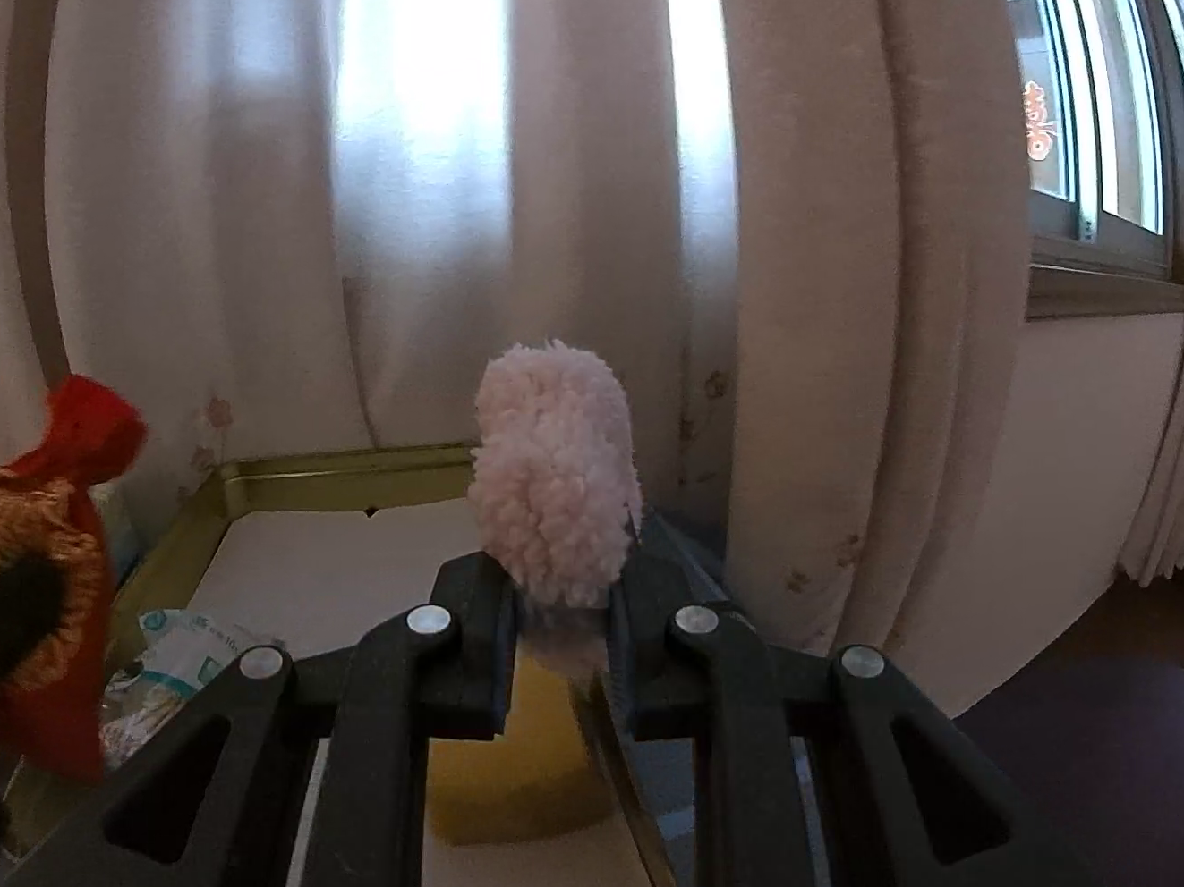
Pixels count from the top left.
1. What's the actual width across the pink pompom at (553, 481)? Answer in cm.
3.2 cm
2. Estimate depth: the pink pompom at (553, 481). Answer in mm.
93 mm
